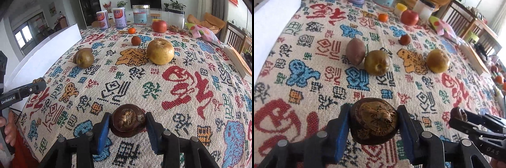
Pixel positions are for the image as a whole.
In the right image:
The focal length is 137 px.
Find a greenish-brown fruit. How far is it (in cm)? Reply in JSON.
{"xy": [376, 61], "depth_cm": 24.1}
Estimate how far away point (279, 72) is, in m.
0.195
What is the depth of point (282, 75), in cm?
19.5
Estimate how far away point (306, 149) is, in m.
0.060
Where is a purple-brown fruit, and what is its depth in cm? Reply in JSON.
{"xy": [355, 51], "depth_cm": 24.7}
